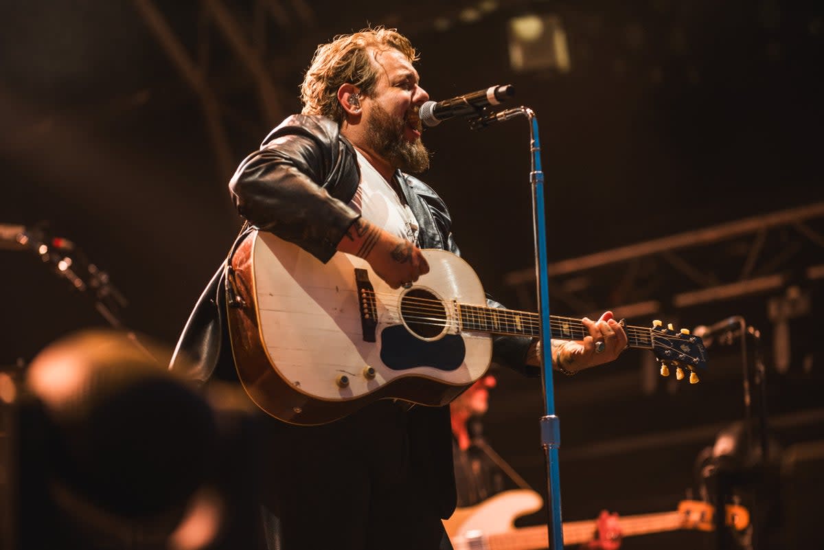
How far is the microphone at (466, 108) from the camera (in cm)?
301.6
